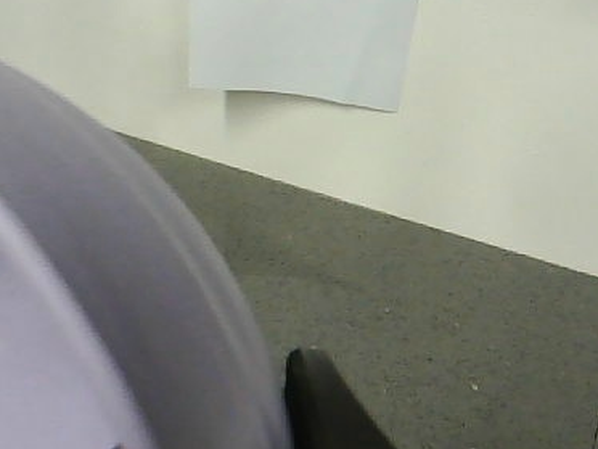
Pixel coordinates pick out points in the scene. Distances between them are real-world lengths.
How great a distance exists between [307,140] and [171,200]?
28.11 inches

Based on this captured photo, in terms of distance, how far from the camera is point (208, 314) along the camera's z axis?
0.088m

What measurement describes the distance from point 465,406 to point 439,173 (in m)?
0.243

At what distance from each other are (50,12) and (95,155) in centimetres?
85.6

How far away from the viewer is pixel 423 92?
730 millimetres

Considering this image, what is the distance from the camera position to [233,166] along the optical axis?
87.1cm

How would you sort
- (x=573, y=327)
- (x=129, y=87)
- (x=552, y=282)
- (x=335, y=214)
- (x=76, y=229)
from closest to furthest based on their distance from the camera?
(x=76, y=229), (x=573, y=327), (x=552, y=282), (x=335, y=214), (x=129, y=87)

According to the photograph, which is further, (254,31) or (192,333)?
(254,31)

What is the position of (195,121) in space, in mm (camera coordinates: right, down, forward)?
(-113, -112, 864)

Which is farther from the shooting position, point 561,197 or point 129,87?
point 129,87

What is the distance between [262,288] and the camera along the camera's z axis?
705 millimetres

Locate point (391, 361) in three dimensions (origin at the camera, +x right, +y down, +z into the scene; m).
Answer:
(0.073, 0.108, 0.640)

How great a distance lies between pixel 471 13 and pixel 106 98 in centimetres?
43.0

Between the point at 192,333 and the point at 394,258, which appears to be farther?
the point at 394,258

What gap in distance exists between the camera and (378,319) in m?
0.680

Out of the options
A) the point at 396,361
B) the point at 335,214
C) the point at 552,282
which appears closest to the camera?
the point at 396,361

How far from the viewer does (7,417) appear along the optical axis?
0.152m

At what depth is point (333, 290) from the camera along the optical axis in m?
0.708

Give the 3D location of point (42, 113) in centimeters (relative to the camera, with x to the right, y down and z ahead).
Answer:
(-2.8, -1.2, 8.7)

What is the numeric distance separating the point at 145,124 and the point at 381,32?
315 mm

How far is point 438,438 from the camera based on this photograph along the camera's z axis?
0.582 meters

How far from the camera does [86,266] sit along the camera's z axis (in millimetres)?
69
